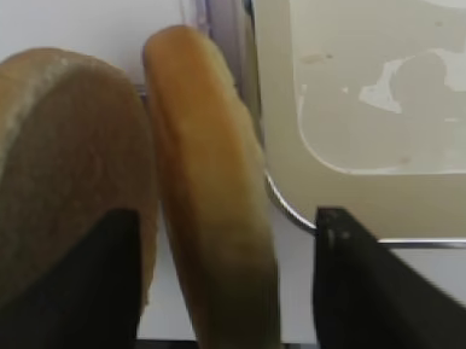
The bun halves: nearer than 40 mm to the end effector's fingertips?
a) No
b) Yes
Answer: b
